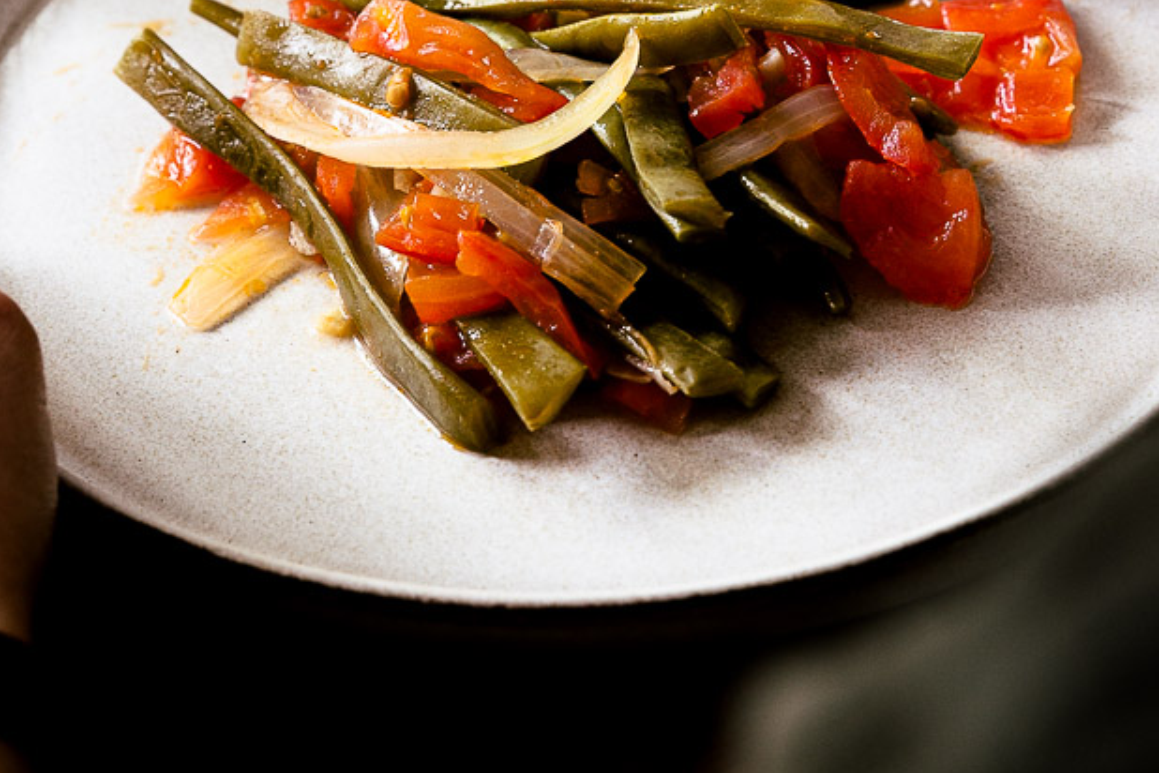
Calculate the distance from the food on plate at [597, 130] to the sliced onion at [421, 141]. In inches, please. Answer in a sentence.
They're about 1.3 in apart.
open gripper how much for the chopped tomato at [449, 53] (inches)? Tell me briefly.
Around 0.4 in across.
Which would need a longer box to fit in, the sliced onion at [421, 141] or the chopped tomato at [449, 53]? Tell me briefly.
Going with the sliced onion.
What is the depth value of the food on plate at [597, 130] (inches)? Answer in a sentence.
The depth is 21.6 in.
